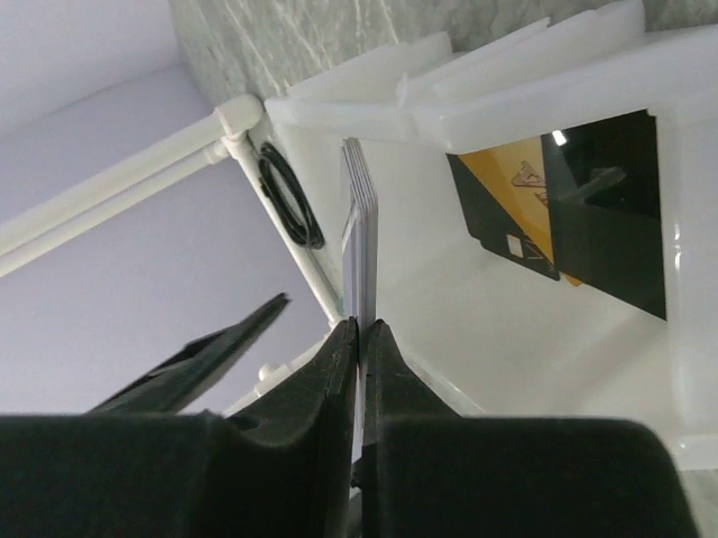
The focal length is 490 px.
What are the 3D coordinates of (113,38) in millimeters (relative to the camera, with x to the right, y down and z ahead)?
(-362, -341, 731)

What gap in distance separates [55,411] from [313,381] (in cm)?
93.6

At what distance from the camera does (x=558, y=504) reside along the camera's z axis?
2.9 centimetres

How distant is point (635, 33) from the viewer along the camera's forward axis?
0.129 meters

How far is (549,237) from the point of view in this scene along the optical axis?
0.201 meters

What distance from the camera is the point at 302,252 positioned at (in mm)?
767

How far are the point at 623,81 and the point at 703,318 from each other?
6.1cm

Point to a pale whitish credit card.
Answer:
(359,214)

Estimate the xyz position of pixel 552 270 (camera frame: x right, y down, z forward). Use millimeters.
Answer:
(86, 1, 212)

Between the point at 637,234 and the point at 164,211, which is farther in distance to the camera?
the point at 164,211

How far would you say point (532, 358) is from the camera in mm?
191

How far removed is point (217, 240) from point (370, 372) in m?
0.863

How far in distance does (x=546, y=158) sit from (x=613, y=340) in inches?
2.86

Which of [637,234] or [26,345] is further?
[26,345]

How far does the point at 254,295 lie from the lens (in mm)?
932

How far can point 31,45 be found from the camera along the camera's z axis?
650mm

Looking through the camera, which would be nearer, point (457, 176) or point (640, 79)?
point (640, 79)

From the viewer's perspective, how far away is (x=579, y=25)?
12.8 centimetres
